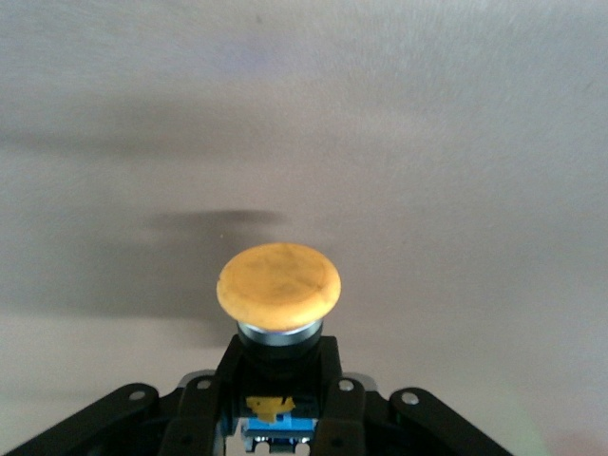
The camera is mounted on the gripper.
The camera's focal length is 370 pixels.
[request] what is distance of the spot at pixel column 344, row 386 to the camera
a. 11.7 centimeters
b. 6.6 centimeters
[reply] a
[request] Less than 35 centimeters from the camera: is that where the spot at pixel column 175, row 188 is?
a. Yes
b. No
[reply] a
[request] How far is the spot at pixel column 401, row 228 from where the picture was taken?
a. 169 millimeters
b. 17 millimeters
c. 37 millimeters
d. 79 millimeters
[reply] a
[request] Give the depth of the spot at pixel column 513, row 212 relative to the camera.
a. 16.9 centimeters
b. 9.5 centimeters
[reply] a
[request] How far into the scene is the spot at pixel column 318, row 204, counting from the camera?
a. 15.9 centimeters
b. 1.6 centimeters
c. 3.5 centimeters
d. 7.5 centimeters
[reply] a
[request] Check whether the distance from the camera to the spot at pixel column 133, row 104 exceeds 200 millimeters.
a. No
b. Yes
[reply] a
